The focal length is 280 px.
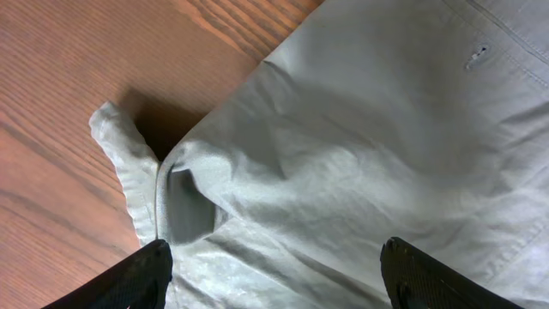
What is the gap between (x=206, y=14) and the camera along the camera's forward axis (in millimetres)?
236

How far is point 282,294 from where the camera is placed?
27.8 centimetres

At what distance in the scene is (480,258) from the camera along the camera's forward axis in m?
0.252

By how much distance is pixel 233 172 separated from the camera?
0.232 meters

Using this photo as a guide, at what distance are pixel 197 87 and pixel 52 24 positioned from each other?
0.145 m

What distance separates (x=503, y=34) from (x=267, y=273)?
0.289 metres

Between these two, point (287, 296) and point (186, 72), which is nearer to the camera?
point (186, 72)

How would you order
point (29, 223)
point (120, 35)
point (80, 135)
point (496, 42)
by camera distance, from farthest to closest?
1. point (29, 223)
2. point (80, 135)
3. point (120, 35)
4. point (496, 42)

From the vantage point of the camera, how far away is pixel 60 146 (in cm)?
27.2

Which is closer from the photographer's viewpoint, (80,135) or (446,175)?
(446,175)

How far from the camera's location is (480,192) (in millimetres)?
241

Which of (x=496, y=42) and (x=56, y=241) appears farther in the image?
(x=56, y=241)

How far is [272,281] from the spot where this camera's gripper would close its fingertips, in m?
0.203

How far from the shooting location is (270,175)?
24.0cm

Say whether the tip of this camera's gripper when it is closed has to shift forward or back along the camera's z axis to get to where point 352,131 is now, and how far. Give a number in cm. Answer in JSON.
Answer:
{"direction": "forward", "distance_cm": 14.6}

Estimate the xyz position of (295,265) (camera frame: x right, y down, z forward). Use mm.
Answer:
(19, 108, 270)

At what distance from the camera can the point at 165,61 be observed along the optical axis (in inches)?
9.70

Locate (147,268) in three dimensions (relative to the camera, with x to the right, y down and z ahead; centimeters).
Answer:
(-3.7, 3.3, 8.0)

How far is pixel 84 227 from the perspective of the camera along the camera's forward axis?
28.6cm

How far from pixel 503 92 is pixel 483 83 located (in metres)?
0.018

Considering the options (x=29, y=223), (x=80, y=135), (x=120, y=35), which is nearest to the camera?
(x=120, y=35)

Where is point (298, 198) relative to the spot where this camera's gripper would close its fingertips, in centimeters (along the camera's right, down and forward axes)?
(2.0, 0.6, 15.5)

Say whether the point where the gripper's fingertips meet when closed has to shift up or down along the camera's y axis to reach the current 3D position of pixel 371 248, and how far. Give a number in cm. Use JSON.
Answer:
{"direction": "down", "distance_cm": 5.4}

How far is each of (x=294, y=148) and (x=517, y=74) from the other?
18.9 cm

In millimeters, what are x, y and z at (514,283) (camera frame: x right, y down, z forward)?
(218, 118, 253)

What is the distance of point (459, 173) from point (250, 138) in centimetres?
18.3
